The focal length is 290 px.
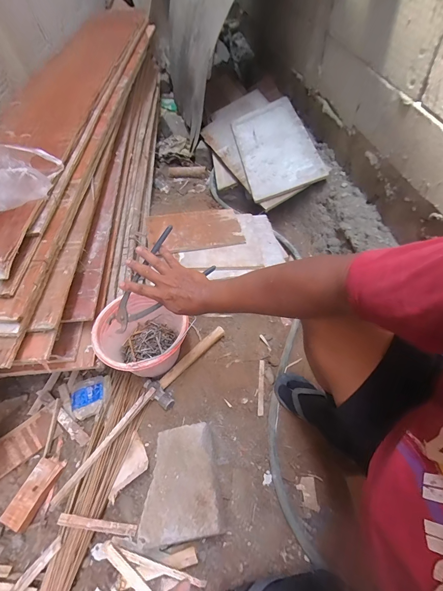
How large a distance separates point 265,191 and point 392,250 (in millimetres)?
1025

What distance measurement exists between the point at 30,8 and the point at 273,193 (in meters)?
1.480

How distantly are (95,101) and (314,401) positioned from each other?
1.299m

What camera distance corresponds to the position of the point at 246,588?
0.564 meters

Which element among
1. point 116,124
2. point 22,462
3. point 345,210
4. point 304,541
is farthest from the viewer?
point 116,124

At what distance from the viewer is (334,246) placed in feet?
3.795

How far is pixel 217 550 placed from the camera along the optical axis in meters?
0.622

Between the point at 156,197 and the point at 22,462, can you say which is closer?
the point at 22,462

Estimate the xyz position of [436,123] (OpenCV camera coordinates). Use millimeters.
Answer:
(511, -410, 680)

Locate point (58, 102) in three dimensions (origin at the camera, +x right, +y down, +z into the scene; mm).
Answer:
(-640, -760, 1126)

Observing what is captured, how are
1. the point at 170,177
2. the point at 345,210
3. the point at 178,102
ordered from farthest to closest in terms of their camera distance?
the point at 178,102, the point at 170,177, the point at 345,210

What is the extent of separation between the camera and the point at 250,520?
0.654 m

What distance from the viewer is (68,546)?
59.4cm

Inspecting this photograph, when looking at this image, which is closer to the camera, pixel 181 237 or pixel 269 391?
pixel 269 391

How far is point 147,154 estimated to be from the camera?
1.521 meters

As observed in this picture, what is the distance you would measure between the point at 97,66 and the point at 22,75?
0.327 m

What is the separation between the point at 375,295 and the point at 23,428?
95.1 centimetres

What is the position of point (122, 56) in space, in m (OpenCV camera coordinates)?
(-0.476, -1.148, 1.378)

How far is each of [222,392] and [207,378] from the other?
59mm

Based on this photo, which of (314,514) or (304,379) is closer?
(314,514)

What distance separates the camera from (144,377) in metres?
0.845

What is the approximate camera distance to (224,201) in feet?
5.033

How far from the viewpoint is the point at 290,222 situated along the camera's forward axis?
1.309m
